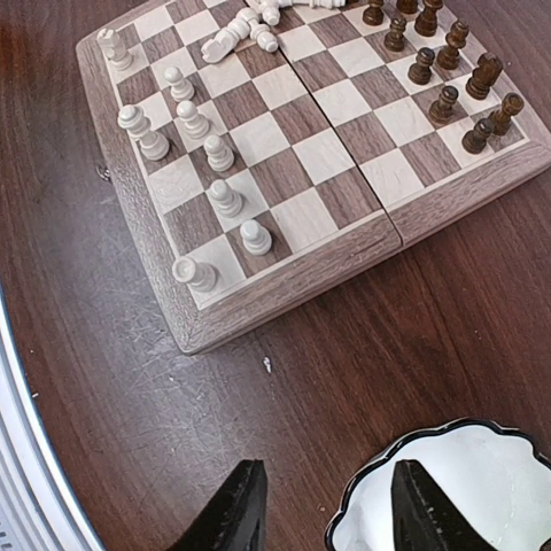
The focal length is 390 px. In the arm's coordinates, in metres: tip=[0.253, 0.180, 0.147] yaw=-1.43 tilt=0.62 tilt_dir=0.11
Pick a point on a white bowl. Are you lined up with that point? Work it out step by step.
White bowl: at (489, 482)
Where the gripper would land if it went straight down: (323, 409)
Offset right in the picture ≈ 0.096 m
Offset up in the picture ≈ -0.048 m
Picture right, in the arm's axes = (cos(yaw), sin(yaw)) = (cos(-1.43), sin(-1.43)) = (0.140, -0.990)
Picture up, in the arm's axes = (-sin(yaw), cos(yaw)) = (0.990, 0.140)
Move = offset right · picture right + offset up · picture up = 0.096 · (0.140, -0.990) + (-0.048) · (0.990, 0.140) = (-0.034, -0.102) m
Target = tip + move = (0.253, 0.180) + (-0.034, -0.102) = (0.219, 0.078) m
Distance to move = √((-0.034)² + (-0.102)²) = 0.108 m
Lined up (within 0.02 m)? 0.108 ≥ 0.02, so no
